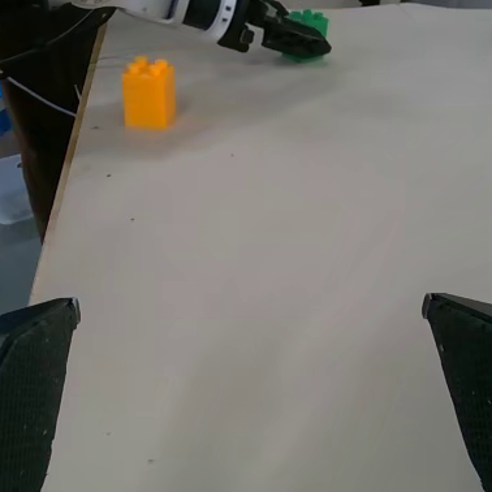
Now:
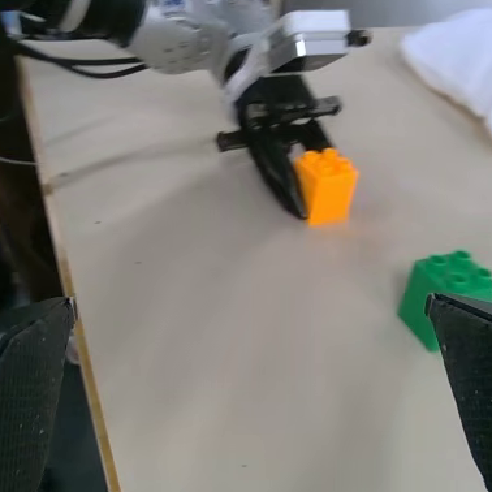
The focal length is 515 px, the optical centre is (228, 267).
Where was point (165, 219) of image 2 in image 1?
[178, 180]
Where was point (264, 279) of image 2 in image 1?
[260, 254]
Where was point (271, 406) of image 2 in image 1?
[205, 396]
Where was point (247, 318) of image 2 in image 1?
[222, 293]
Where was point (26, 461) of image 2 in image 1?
on the gripper
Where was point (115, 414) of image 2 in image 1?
hidden
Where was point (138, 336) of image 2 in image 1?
[94, 294]
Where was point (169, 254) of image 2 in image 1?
[166, 215]
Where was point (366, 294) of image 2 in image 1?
[377, 287]
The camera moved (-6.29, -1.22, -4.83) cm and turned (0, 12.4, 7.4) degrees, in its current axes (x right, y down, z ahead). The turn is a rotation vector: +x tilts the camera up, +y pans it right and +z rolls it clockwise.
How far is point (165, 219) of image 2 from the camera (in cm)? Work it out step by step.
In image 1: (178, 180)
Lens distortion: small
With the camera's turn undone = (178, 180) rotated by (0, -12.4, -7.4) degrees = (50, 191)
Disparity in x = 50 - 165 = -115 px
Pixels from centre = 50 - 228 = -178 px
Depth = (focal length * move right - pixels from centre * move ahead) / disparity = (515 * (-6.29) - (-178) * (-4.83)) / (-115) = (-3239.35 - 859.74) / (-115) = -4099.09 / (-115) = 35.6 cm
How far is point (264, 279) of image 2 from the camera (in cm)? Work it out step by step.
In image 1: (260, 254)
Lens distortion: small
With the camera's turn undone = (260, 254) rotated by (0, -12.4, -7.4) degrees = (146, 257)
Disparity in x = 146 - 264 = -118 px
Pixels from centre = 146 - 228 = -82 px
Depth = (focal length * move right - pixels from centre * move ahead) / disparity = (515 * (-6.29) - (-82) * (-4.83)) / (-118) = (-3239.35 - 396.06) / (-118) = -3635.41 / (-118) = 30.8 cm
